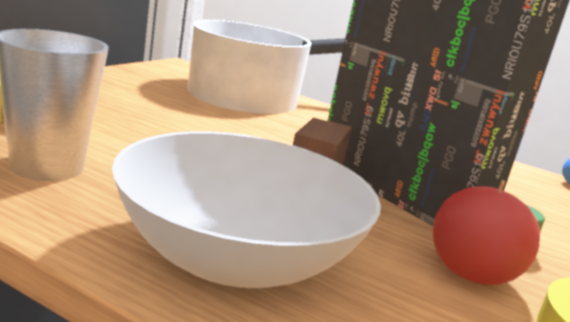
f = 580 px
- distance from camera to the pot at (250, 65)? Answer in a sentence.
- The pot at (250, 65) sits about 768 millimetres away.
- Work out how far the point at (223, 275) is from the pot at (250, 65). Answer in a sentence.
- They're about 460 millimetres apart.
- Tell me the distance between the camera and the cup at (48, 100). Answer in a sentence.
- It's 454 millimetres away.
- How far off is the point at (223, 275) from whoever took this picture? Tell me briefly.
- Roughly 352 millimetres.
